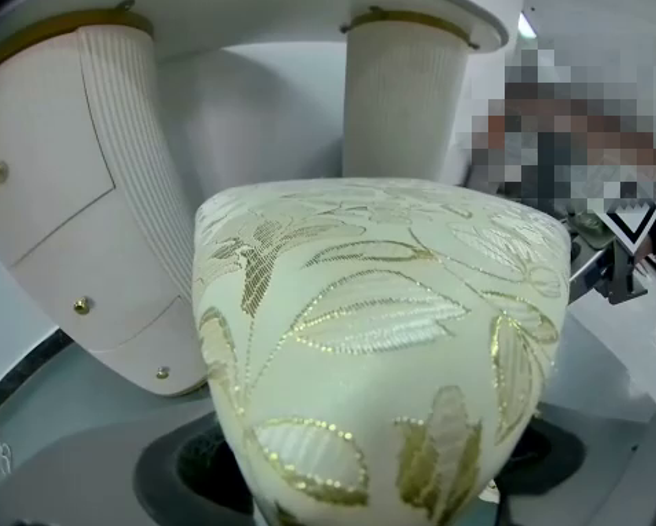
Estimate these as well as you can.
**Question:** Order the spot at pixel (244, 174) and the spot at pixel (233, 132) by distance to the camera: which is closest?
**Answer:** The spot at pixel (233, 132)

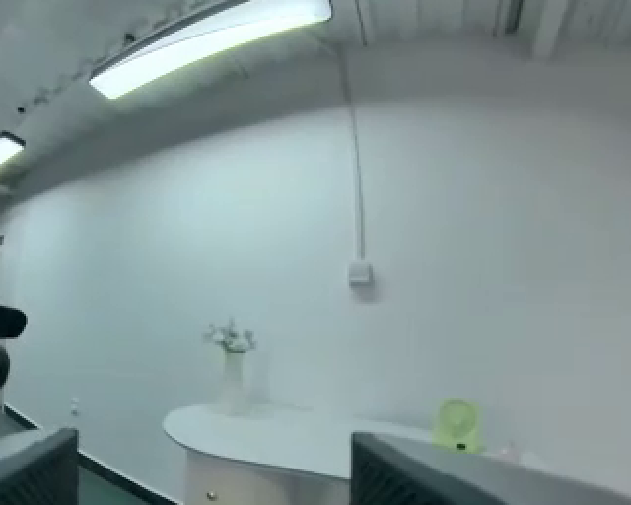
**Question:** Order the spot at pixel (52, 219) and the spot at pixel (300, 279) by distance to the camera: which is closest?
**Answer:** The spot at pixel (300, 279)

